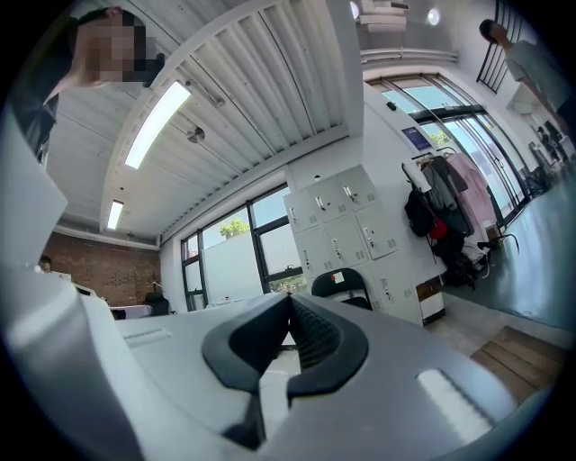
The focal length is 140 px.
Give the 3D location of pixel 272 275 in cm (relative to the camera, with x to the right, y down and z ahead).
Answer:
(-30.0, 77.2, 208.7)

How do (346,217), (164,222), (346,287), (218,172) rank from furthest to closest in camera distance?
1. (164,222)
2. (218,172)
3. (346,217)
4. (346,287)

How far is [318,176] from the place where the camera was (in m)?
1.407

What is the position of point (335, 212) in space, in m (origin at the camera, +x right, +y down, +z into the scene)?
(0.404, -0.135, 1.204)

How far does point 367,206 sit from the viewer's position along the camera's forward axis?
1104 millimetres

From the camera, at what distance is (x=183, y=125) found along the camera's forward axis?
1152 mm

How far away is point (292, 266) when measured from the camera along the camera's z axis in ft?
6.599

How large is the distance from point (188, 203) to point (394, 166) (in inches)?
147.08

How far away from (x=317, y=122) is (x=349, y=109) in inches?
20.50

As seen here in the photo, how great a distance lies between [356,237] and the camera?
3.569 feet

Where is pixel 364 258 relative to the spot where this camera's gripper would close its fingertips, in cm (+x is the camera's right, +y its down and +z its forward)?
(61.6, 21.2, 92.0)

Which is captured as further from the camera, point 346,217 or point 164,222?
point 164,222

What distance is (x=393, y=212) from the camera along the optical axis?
136.4 cm

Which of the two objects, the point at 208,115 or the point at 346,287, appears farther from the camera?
the point at 208,115

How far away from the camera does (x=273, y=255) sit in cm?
216.7

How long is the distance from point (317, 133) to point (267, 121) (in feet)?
2.674

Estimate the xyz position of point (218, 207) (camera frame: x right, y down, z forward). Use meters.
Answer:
(-1.440, -0.380, 2.488)

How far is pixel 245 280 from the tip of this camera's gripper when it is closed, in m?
2.436

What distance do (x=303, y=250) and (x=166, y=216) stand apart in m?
3.400

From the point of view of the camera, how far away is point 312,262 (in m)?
1.177

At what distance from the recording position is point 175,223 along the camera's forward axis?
9.637 feet

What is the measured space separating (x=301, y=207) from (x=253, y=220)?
136.2cm

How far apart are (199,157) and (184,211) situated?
166.0cm

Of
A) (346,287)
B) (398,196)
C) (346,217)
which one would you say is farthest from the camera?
(398,196)

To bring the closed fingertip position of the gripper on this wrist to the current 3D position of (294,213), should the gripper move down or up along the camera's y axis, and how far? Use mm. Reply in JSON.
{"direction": "up", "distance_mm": 182}

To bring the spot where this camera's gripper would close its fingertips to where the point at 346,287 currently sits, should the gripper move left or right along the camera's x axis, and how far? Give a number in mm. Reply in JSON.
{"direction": "right", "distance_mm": 455}
